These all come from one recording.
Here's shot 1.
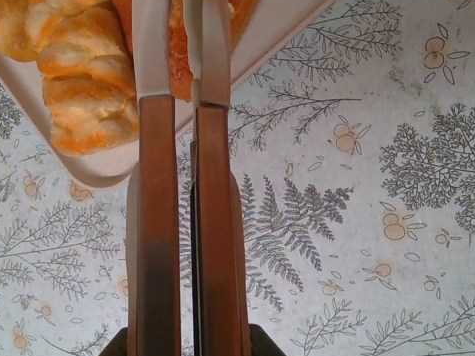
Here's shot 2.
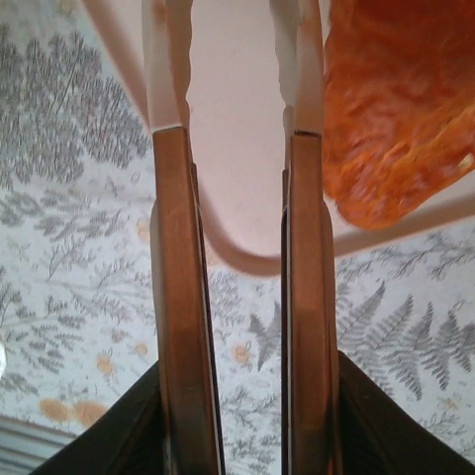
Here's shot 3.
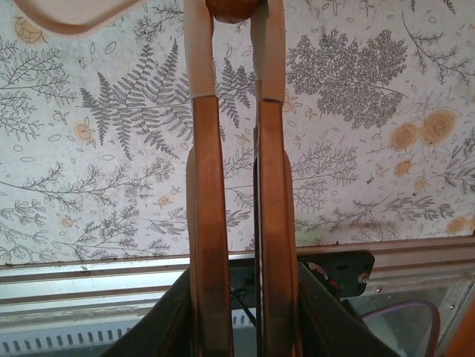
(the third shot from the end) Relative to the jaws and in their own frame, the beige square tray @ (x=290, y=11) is 6cm right, 8cm up and 18cm forward.
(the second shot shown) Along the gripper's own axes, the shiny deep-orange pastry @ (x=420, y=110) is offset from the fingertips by 6cm right, 5cm up and 8cm forward.
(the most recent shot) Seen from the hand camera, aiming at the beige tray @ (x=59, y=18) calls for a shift up.
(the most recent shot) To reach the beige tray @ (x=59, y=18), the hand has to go left.
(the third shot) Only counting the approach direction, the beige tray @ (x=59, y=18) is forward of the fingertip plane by 17cm.
